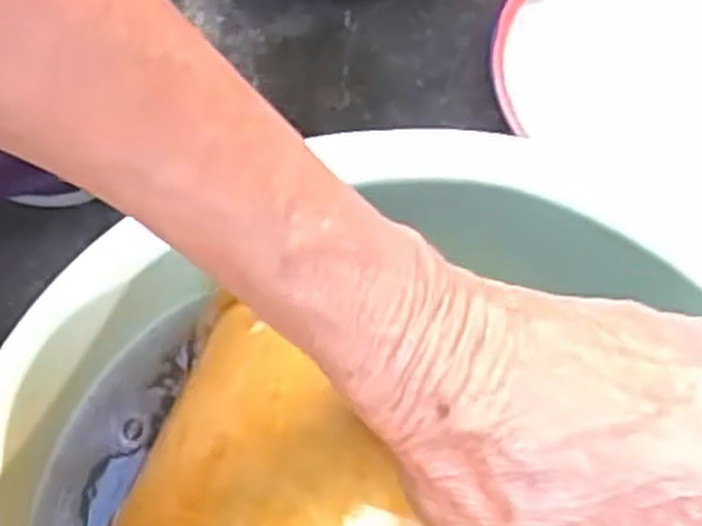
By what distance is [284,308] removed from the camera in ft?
0.783

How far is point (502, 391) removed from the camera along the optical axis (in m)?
0.241

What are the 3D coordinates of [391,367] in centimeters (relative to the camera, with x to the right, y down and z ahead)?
(0.9, 2.6, 24.1)

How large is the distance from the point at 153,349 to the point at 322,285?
184 mm

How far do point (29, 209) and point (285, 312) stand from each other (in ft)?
1.484

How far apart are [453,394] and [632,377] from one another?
0.148ft

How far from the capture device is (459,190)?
0.387 metres

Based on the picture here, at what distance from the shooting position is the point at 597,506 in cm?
23.7

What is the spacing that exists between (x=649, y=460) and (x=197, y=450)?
0.448 feet

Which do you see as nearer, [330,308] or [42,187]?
[330,308]

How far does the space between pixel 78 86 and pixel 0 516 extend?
0.232 metres

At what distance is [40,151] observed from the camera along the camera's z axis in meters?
0.214

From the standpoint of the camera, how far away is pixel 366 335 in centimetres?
23.9

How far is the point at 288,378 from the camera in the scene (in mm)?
298

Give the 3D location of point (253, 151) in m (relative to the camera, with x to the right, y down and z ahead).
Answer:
(-0.025, -0.028, 0.225)

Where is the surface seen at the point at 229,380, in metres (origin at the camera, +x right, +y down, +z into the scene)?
(-0.043, 0.040, 0.318)

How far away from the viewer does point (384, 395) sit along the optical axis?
0.244 metres

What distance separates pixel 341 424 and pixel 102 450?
0.145 m

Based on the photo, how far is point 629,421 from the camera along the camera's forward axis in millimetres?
240
